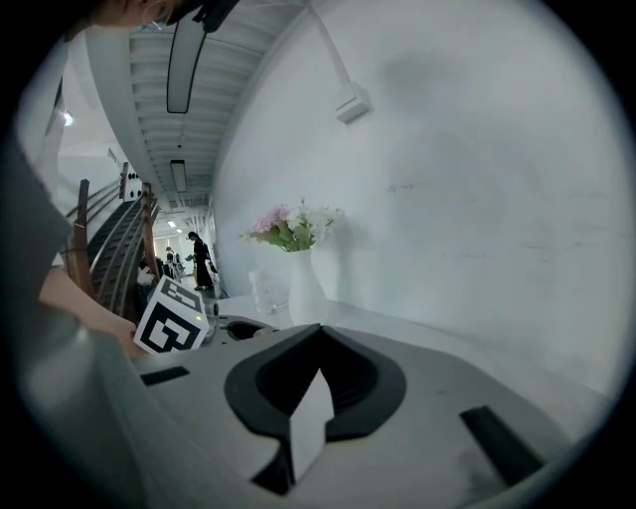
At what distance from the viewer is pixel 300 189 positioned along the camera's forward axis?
21.22 inches

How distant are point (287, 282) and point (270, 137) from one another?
75.3cm

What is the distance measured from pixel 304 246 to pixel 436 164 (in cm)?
33.2

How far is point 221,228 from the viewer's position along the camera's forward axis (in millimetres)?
2034

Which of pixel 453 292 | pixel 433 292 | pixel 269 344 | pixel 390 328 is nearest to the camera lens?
pixel 269 344

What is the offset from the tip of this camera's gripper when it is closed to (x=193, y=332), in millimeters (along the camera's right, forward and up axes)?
(-115, 2, -25)

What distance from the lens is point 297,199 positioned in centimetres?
56.0

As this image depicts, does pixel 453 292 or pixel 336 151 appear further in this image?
pixel 336 151

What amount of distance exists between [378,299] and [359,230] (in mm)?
196

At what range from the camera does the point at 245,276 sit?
4.328 ft

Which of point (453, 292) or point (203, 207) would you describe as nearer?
point (453, 292)

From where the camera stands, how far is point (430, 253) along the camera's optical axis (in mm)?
272

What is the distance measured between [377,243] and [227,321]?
354 millimetres

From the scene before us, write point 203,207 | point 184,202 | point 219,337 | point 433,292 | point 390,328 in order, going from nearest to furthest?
point 219,337
point 433,292
point 390,328
point 184,202
point 203,207

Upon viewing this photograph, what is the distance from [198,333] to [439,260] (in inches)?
15.70

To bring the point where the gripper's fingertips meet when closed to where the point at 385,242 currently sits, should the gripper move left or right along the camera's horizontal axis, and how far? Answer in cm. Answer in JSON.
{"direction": "right", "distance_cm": 16.5}

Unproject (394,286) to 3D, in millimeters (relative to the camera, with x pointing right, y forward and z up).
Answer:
(184, 344, -86)

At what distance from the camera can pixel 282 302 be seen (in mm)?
540

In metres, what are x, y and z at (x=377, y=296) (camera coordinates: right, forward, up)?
(0.156, 0.383, -0.122)

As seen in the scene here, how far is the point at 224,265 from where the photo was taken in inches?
92.65

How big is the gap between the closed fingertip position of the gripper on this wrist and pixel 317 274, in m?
0.443

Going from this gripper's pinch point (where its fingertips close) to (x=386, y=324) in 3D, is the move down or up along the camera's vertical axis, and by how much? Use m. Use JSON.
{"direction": "down", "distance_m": 0.126}

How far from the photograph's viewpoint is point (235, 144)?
1.122 metres

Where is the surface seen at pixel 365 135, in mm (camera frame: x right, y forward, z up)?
(117, 321, 299)

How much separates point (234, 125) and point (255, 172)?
3.244 feet

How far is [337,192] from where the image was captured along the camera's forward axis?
0.420 m
